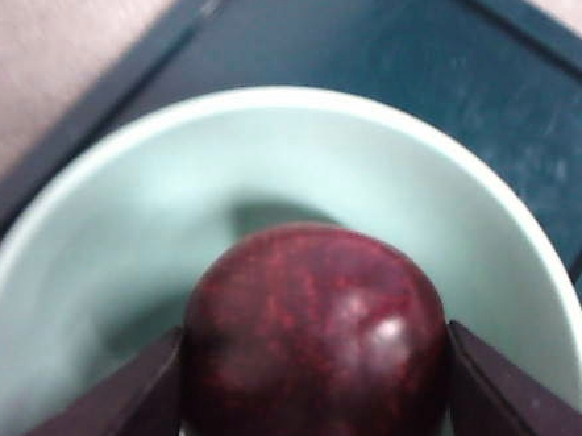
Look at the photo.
1. Where along the depth axis is pixel (437, 399), counting from the camera? Tell me briefly.
Close to 0.11m.
2. Where along the depth axis is the dark maroon plum at (316, 362), counting from the camera? Tell me briefly.
Close to 0.10m.
3. Where along the depth axis is pixel (441, 48), counting from the camera? Tell me briefly.
Close to 0.20m.
4. Where along the depth axis is the bowl at (59, 278), counting from the camera? Tell me briefly.
Close to 0.14m.
5. Where along the depth axis is pixel (105, 79), counting from the camera? Tell me briefly.
Close to 0.19m.
